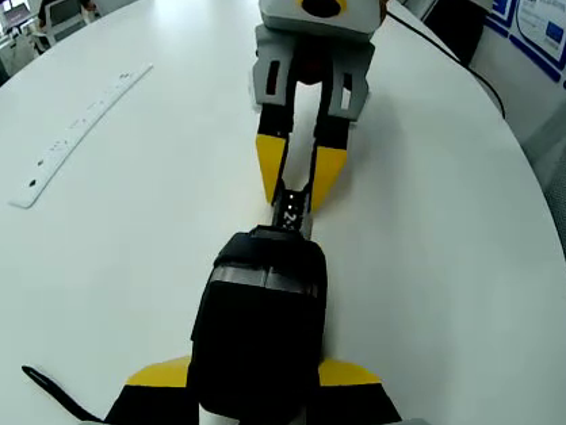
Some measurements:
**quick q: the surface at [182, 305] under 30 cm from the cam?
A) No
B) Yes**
B)

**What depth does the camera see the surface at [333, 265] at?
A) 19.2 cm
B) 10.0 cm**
A)

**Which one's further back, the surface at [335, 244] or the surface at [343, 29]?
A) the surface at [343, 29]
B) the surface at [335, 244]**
B)

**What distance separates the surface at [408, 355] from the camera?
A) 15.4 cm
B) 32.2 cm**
A)

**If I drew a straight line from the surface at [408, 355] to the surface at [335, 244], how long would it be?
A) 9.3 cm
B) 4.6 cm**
A)

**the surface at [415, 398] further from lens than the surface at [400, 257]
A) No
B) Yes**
A)

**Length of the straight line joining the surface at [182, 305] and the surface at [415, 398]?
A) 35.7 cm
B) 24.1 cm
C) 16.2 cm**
C)

